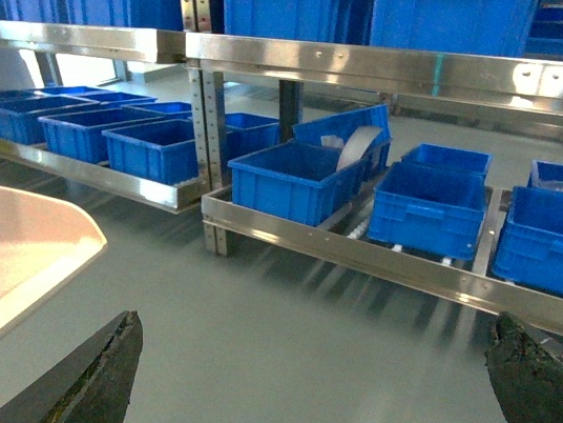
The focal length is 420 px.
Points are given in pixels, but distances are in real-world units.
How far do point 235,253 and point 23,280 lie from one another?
1.594 m

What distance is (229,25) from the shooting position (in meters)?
1.232

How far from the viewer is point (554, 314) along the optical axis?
1.077 meters

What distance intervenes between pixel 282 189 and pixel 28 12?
1.266 metres

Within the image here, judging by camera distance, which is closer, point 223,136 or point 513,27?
point 513,27

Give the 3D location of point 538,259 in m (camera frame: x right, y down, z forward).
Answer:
(0.676, 0.126, 1.108)

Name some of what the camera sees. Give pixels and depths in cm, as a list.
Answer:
- steel upright post (211,108): 150.7 cm

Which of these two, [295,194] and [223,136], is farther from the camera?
[223,136]

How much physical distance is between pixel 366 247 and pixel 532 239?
43.4 cm

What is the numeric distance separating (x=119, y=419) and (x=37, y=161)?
2.269 m

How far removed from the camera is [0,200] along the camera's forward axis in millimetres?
300

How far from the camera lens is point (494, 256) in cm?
130.0

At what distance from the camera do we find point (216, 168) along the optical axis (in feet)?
5.287

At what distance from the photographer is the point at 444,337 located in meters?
1.402

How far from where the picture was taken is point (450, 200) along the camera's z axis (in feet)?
5.217

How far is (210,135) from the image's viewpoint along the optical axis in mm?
1558

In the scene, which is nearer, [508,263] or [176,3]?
[508,263]

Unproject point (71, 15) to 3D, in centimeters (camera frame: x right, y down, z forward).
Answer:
(-75.3, -70.5, 152.0)
